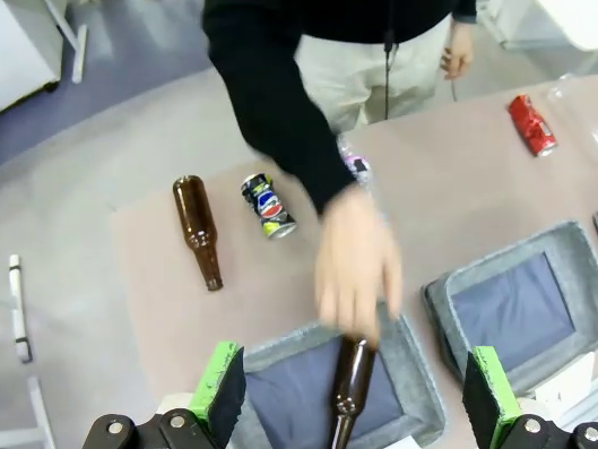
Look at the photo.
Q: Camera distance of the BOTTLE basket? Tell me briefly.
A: Depth: 57.5 centimeters.
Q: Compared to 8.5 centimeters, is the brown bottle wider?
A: nope
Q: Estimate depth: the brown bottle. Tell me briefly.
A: Approximately 62.5 centimeters.
